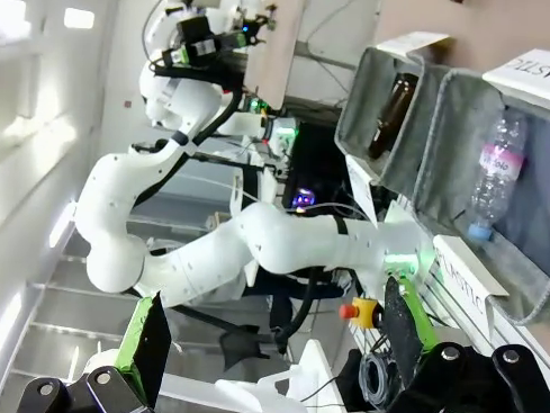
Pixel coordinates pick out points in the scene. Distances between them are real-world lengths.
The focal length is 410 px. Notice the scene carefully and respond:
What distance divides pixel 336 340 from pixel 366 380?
176.5 cm

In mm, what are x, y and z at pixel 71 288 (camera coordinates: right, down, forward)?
(-1898, 777, 3484)

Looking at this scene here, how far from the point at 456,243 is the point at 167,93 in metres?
0.58

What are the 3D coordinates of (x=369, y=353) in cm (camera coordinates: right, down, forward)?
(22.7, 35.0, 92.3)

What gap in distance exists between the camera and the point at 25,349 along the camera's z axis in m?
2.81

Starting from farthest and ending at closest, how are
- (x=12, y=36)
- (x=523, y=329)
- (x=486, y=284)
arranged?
1. (x=12, y=36)
2. (x=523, y=329)
3. (x=486, y=284)

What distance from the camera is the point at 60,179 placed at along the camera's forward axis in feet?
12.03

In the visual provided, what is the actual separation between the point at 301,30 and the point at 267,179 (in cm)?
76.2

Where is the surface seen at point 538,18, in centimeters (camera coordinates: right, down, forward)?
(36.2, -25.3, 43.8)

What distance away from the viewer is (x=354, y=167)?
746 mm

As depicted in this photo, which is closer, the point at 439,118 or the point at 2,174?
the point at 439,118

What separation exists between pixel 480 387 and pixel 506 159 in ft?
1.45

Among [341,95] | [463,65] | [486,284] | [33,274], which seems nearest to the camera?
[486,284]

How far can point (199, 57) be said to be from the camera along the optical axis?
0.64 metres

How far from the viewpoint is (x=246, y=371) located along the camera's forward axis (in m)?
2.59

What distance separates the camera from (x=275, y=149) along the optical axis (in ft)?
6.50

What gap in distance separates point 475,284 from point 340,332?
2.32 m

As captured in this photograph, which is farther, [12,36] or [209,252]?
[12,36]

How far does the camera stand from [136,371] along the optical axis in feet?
0.35

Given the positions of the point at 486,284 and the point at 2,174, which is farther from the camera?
the point at 2,174

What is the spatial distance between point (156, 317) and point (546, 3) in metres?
0.58

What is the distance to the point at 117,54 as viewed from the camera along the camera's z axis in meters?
4.57

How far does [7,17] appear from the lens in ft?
6.78
